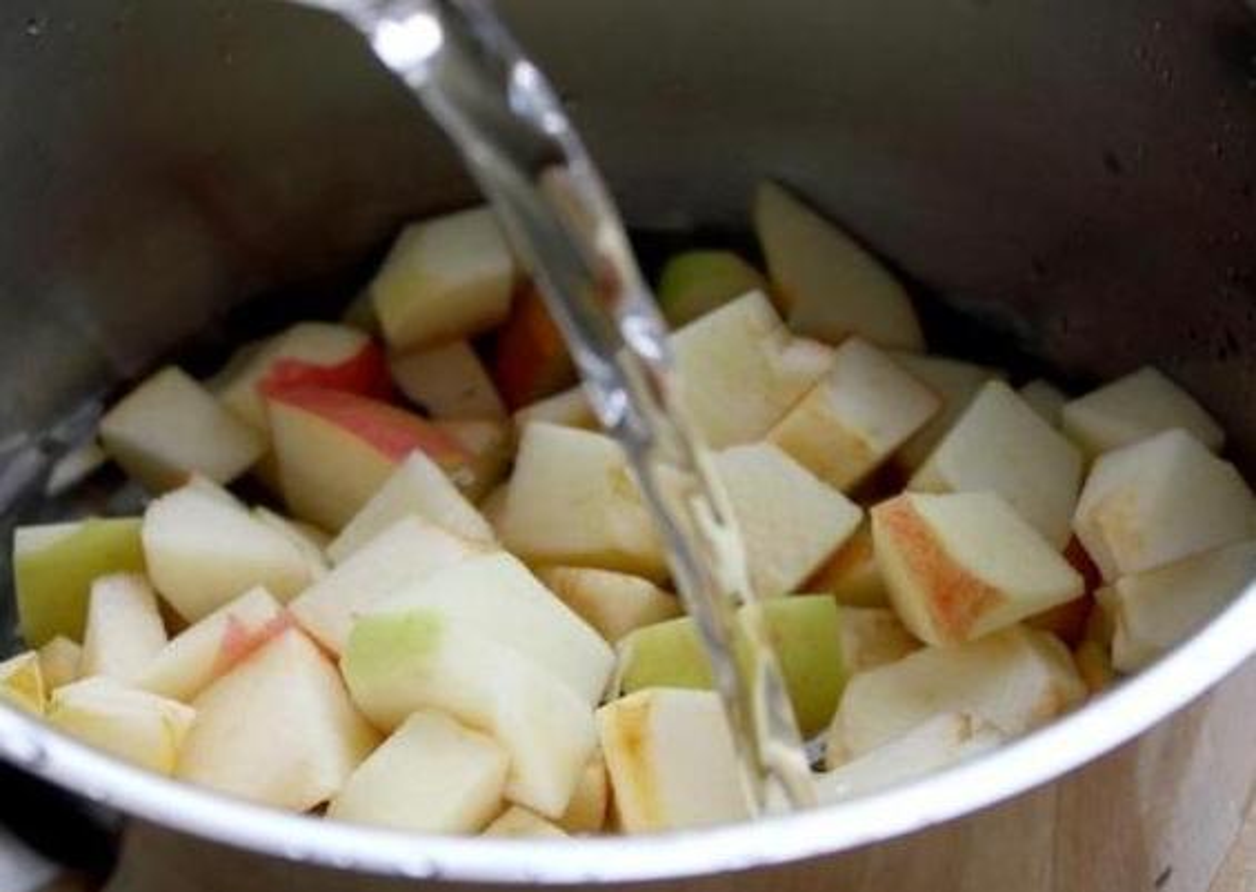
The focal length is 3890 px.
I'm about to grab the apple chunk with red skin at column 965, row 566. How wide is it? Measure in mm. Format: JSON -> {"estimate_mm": 22}
